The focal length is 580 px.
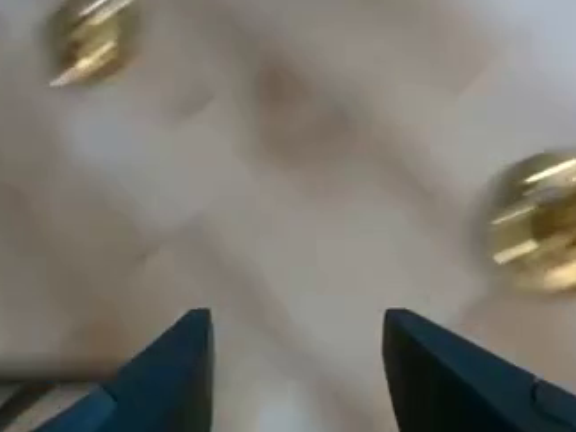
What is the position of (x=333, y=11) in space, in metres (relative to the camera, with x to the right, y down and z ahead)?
(0.024, -0.112, 0.325)

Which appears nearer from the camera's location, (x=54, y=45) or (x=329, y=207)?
(x=329, y=207)

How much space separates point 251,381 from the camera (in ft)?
0.916

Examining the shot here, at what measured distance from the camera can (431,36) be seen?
309 mm

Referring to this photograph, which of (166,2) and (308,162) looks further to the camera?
(166,2)

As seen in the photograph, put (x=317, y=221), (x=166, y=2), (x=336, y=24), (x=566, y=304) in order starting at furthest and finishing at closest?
(x=166, y=2) → (x=336, y=24) → (x=317, y=221) → (x=566, y=304)

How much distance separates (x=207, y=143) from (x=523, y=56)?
0.551ft

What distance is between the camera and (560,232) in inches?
10.34

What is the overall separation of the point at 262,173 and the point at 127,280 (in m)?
0.093

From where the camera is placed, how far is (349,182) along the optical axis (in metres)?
0.297

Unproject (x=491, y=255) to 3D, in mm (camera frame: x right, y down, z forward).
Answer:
(94, 18, 273)

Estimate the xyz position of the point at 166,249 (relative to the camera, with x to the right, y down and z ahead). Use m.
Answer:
(-0.066, 0.018, 0.308)

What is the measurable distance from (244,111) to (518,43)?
0.144 metres

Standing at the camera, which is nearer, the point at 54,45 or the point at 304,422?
the point at 304,422

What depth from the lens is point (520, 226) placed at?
0.890ft

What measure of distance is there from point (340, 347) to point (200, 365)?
0.200 m

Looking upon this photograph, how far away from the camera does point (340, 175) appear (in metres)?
0.299

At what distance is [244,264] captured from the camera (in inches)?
11.68

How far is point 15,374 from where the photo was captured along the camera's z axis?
0.304 metres

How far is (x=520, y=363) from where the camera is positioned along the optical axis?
0.846 ft

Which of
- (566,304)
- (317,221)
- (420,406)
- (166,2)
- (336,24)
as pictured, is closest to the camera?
(420,406)

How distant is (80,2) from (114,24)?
0.034 meters

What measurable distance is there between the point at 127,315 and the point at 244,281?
0.067m
